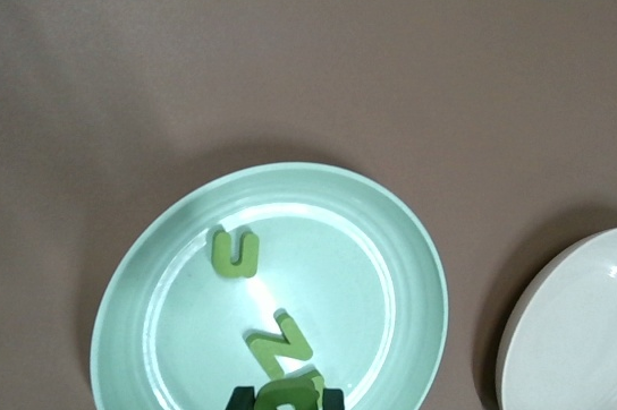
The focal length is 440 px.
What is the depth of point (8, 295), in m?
0.202
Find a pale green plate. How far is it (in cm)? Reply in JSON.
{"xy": [351, 262], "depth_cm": 26.0}
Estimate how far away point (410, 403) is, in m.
0.278
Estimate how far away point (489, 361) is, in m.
0.332
